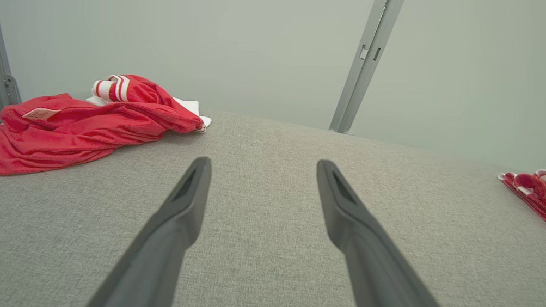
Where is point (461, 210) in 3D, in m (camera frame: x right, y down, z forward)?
(0.246, 0.074, 0.357)

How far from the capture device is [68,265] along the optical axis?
0.19m

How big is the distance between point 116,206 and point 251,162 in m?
0.16

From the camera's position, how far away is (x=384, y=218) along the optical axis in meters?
0.31

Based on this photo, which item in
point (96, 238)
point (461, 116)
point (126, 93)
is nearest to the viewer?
point (96, 238)

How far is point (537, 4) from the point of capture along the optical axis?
0.67 meters

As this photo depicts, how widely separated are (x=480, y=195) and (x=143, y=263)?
48.7cm

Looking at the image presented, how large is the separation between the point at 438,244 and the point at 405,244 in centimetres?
4.2

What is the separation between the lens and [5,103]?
0.69 metres

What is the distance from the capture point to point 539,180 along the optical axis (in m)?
0.41

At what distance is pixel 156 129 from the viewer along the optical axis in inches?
12.44

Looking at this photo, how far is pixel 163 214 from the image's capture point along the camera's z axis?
7.4 centimetres

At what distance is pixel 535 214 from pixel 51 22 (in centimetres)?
105.8

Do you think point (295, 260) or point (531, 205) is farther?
point (531, 205)

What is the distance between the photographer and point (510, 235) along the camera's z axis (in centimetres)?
33.6

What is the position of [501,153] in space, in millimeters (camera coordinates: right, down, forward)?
(750, 1, 897)

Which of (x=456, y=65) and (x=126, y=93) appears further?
(x=456, y=65)

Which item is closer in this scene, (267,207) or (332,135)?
(267,207)

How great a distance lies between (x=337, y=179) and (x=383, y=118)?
0.79 m

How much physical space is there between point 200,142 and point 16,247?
215mm

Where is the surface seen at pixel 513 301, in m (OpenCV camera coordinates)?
(0.229, 0.142, 0.254)

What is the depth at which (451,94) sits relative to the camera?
785mm

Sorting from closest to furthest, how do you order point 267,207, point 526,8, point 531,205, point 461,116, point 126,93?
point 267,207 < point 126,93 < point 531,205 < point 526,8 < point 461,116
